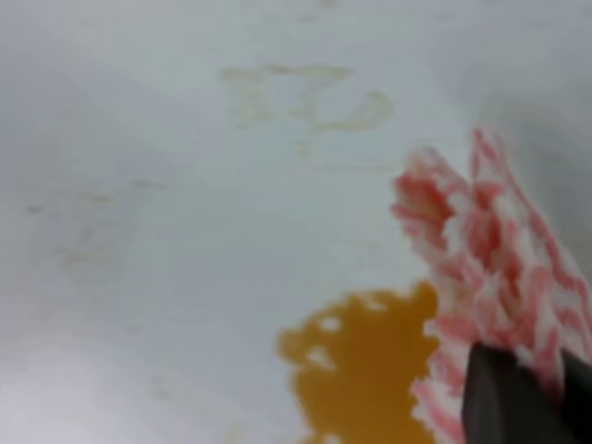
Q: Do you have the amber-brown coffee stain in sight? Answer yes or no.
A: Yes
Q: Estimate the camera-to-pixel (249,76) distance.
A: About 9.0 inches from the camera.
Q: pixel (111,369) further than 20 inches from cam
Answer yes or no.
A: No
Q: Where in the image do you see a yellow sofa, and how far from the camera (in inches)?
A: I can't tell, because I don't see any yellow sofa.
